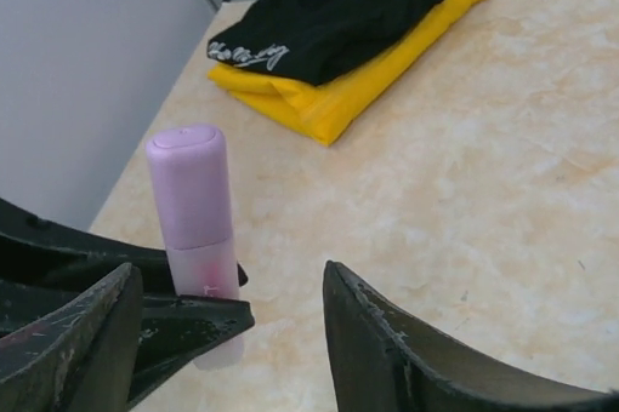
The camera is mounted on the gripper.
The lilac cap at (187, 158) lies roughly 3.6 centimeters from the fingertips.
